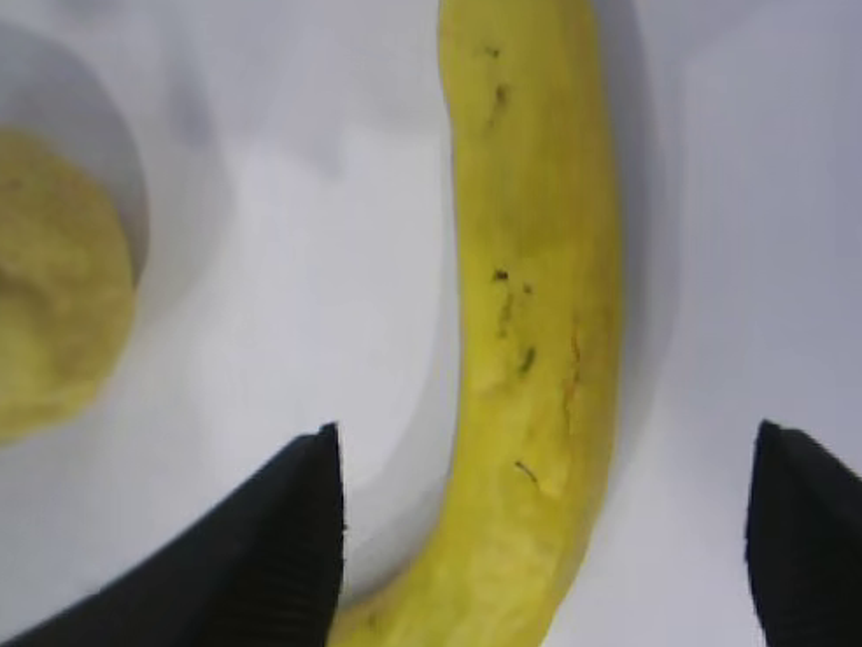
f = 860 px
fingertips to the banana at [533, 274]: 0.056 meters.
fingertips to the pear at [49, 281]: 0.113 meters.
